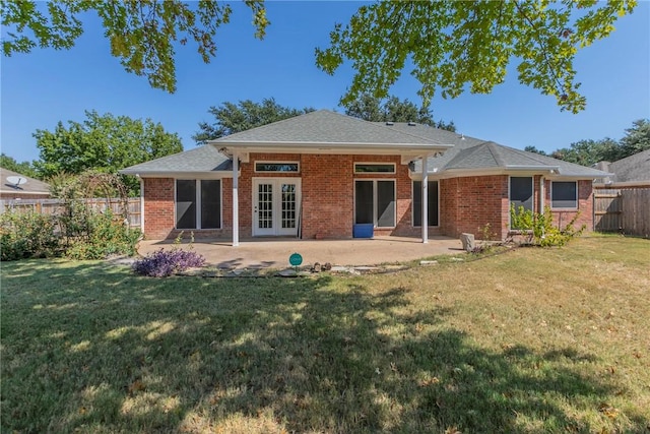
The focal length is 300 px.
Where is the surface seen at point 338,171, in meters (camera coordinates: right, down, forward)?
(0.53, -1.78, 11.77)

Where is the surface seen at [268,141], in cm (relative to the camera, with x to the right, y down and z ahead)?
(-175, -233, 936)

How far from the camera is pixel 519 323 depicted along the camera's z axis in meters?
3.80

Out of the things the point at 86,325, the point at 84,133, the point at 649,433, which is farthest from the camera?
the point at 84,133

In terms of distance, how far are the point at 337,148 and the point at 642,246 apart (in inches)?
387

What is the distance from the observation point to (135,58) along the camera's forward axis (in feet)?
14.5

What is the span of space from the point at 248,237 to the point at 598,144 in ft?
169

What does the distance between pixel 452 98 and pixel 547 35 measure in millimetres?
1574

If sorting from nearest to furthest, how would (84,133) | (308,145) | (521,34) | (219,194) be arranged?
1. (521,34)
2. (308,145)
3. (219,194)
4. (84,133)

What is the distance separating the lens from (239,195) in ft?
39.4

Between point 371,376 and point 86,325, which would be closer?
point 371,376

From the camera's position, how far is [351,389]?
2.45m

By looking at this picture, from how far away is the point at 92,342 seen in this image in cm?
318

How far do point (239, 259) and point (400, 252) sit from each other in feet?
14.7

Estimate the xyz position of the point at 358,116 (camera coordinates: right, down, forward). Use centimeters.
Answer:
(334, -1018, 3056)

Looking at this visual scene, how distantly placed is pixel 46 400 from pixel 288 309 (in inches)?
100

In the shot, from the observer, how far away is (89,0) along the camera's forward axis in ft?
12.5

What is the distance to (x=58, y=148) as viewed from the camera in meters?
25.7

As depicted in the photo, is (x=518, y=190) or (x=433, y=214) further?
(x=433, y=214)

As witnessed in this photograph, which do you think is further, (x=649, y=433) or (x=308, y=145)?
(x=308, y=145)

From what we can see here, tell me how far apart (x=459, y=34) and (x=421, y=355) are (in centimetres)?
439

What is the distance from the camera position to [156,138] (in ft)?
98.4

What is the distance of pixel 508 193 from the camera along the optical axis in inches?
434
